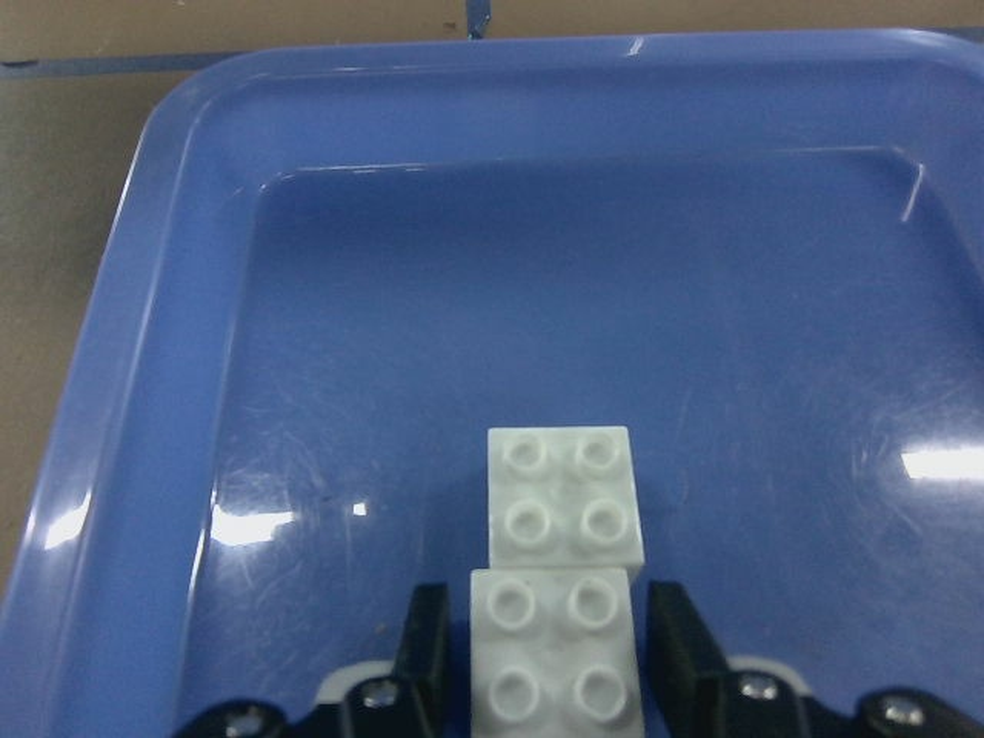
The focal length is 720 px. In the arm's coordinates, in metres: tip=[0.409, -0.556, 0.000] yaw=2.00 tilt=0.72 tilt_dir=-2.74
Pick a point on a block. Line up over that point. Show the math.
Block: pixel (555, 672)
Going straight down, the gripper lands at: (547, 626)
Error right in the picture ~ -0.001 m
Error up in the picture ~ -0.014 m
Picture right, in the arm's axes = (cos(yaw), sin(yaw)) = (cos(2.00), sin(2.00)) = (-0.416, 0.909)
Picture up, in the arm's axes = (-sin(yaw), cos(yaw)) = (-0.909, -0.416)
Move = error right * picture right + error up * picture up = -0.001 * (-0.416, 0.909) + (-0.014) * (-0.909, -0.416) = (0.013, 0.005) m
New position = tip + move = (0.409, -0.556) + (0.013, 0.005) = (0.422, -0.551) m
Distance to move = sqrt(0.013**2 + 0.005**2) = 0.014 m
Lined up already (within 0.02 m)? 0.014 < 0.02, so yes
